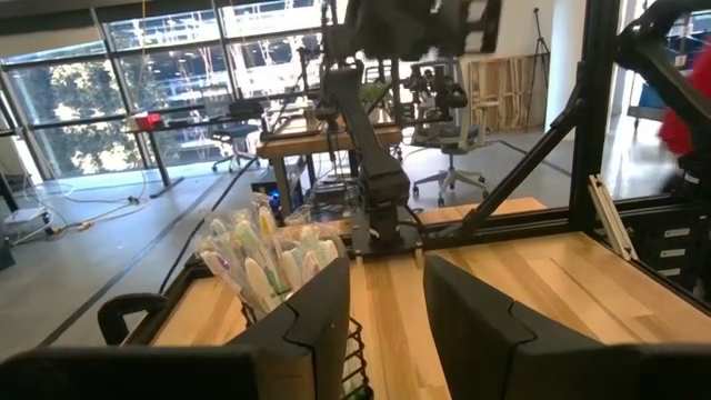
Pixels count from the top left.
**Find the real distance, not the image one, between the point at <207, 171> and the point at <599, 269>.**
4.67 metres

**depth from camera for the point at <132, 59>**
4.16 metres

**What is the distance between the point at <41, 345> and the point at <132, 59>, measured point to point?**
3.45 metres

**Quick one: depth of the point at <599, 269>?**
0.54 metres

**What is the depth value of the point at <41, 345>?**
1.91 metres

